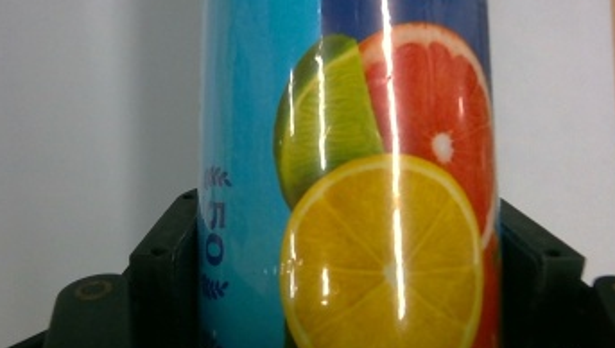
- Between the roll at x=352, y=178 and the surface at x=198, y=9, which is further from where the shot was taken? Use a full sentence.
- When the surface at x=198, y=9 and the roll at x=352, y=178 are compared by camera distance, the farther is the surface at x=198, y=9.
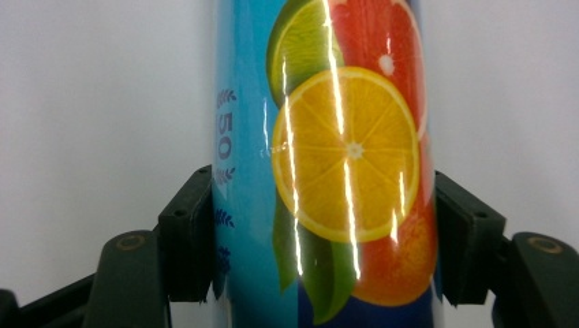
- Between the surface at x=355, y=107 and the surface at x=135, y=153, which is further from where the shot was taken? Use a full sentence.
- When the surface at x=135, y=153 and the surface at x=355, y=107 are compared by camera distance, the farther is the surface at x=135, y=153.
